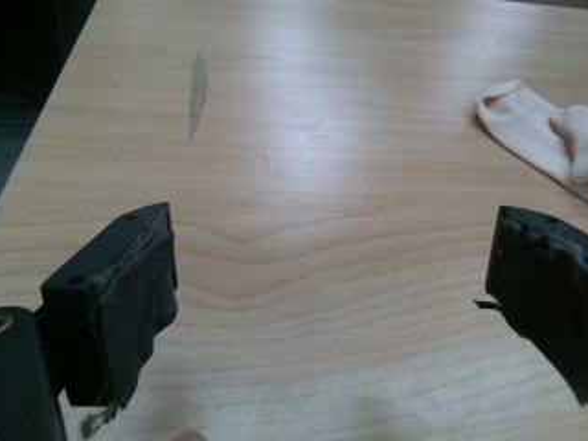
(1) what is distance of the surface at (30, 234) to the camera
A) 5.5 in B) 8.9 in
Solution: A)
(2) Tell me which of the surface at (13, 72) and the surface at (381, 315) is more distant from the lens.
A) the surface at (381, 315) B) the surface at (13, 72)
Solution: B)
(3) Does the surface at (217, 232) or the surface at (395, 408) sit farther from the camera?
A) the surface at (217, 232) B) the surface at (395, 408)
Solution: A)
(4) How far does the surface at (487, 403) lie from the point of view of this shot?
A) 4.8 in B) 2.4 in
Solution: A)
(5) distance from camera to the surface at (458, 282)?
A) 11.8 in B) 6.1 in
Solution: B)
